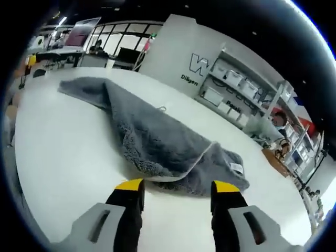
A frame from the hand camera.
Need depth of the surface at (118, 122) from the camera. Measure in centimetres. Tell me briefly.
The surface at (118, 122) sits 17.0 centimetres from the camera.
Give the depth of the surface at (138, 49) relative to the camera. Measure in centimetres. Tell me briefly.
The surface at (138, 49) appears at a camera distance of 298.6 centimetres.
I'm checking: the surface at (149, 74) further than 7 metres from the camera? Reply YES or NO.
NO
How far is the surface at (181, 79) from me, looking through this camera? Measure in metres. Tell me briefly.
Relative to the camera, the surface at (181, 79) sits at a depth of 2.570 metres.
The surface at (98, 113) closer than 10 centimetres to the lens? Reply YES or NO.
NO
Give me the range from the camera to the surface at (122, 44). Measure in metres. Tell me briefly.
In camera coordinates, the surface at (122, 44) has a depth of 3.004 metres.
